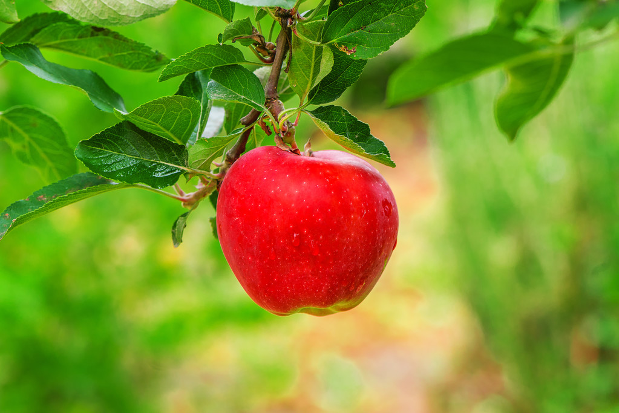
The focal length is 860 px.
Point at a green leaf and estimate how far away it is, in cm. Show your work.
Location: (452, 65)
Opposite edges: (386, 89), (529, 45)
Span in pixels = √((529 − 386)² + (89 − 45)²) = 150 px
Actual span ≈ 7.5 cm
Distance = focal length × actual span / span in pixels = 860 × 7.5 / 150 = 43.0 cm
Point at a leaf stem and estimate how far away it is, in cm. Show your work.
Location: (158, 191)
Opposite edges: (133, 184), (184, 199)
Span in pixels = √((184 − 133)² + (199 − 184)²) = 53 px
Actual span ≈ 2.5 cm
Distance = focal length × actual span / span in pixels = 860 × 2.5 / 53 = 40.6 cm
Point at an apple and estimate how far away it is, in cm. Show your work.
Location: (305, 228)
Opposite edges: (218, 200), (390, 256)
Span in pixels = √((390 − 218)² + (256 − 200)²) = 181 px
Actual span ≈ 7.8 cm
Distance = focal length × actual span / span in pixels = 860 × 7.8 / 181 = 37.1 cm
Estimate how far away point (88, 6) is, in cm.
34.3
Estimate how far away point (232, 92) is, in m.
0.35
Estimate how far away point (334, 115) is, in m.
0.36
